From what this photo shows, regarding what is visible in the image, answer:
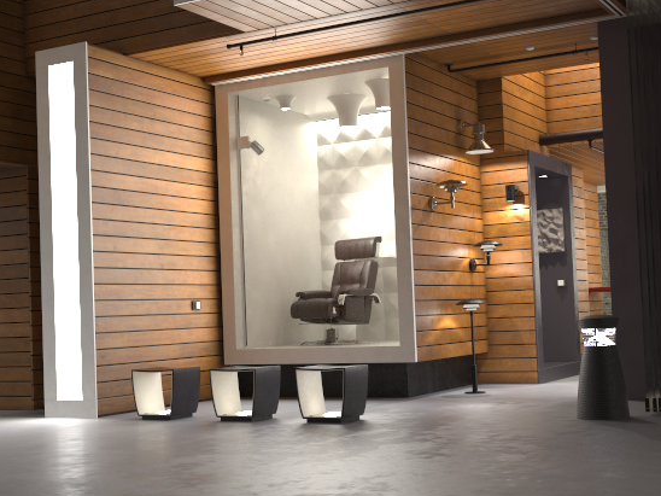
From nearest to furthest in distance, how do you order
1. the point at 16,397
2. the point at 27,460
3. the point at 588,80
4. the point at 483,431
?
the point at 27,460 → the point at 483,431 → the point at 16,397 → the point at 588,80

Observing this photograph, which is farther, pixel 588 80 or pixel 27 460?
pixel 588 80

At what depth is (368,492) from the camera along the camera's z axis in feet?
15.0

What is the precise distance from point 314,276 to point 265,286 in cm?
95

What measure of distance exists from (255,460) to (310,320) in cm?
499

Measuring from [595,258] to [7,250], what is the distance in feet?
29.3

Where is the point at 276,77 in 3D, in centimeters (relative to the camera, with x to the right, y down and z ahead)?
(-50, -159, 1000)

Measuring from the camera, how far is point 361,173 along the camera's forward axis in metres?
11.4

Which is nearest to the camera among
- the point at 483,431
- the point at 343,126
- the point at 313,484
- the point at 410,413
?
the point at 313,484

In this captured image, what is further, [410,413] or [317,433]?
[410,413]

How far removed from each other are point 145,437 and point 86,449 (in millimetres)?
606

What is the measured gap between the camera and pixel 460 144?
10375 millimetres

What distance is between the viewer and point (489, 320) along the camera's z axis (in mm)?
10702

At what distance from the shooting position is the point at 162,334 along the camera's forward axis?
9.46m

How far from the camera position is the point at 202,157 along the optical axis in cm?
1018

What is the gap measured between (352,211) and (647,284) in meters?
4.58

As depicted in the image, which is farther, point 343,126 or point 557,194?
point 557,194

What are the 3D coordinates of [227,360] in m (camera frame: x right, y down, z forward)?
(-0.98, 1.07, 10.17)

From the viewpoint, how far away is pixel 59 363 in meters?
8.88

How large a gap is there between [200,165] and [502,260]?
3120 millimetres

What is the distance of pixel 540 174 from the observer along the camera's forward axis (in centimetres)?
1143

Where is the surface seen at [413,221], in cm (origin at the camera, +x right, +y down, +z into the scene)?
(72, -23, 933)

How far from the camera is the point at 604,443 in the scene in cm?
584
